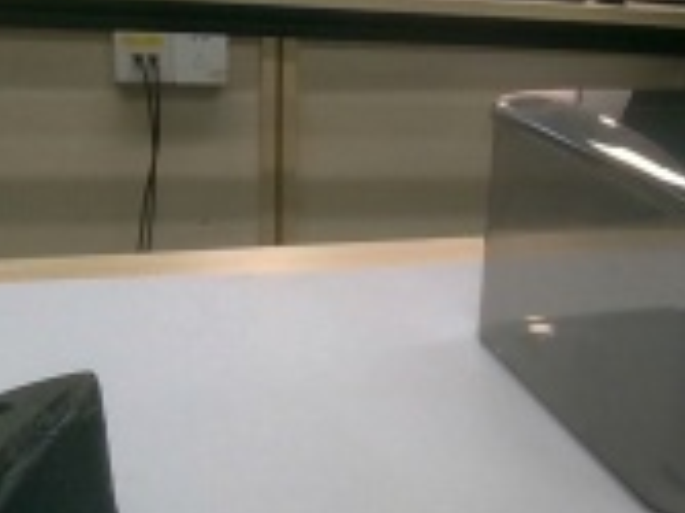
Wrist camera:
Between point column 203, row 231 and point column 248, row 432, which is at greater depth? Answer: Point column 203, row 231, I'd say.
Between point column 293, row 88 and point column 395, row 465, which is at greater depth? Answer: Point column 293, row 88, I'd say.
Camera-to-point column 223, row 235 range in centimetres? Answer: Point column 223, row 235 sits about 159 cm away.
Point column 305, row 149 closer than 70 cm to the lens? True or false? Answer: false
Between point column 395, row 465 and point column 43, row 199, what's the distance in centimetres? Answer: About 129 cm, straight-line.
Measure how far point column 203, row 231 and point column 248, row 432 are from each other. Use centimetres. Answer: About 129 cm.
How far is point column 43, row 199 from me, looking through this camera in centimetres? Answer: It's 148 cm away.
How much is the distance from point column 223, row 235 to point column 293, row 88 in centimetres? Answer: Straight line: 28 cm.
